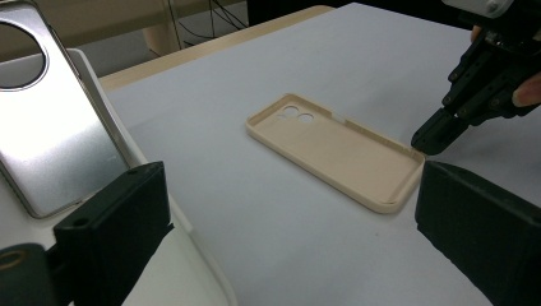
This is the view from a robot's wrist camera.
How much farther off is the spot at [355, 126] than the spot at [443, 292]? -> The additional distance from the camera to the spot at [355, 126], beyond the spot at [443, 292], is 5 inches.
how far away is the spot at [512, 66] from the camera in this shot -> In camera coordinates, the spot at [512, 66] has a depth of 8 inches.
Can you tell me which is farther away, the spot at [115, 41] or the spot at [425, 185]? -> Between the spot at [425, 185] and the spot at [115, 41], the one that lies farther from the camera is the spot at [115, 41].
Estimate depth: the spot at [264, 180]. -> The z-distance from the camera to the spot at [264, 180] is 10 inches.
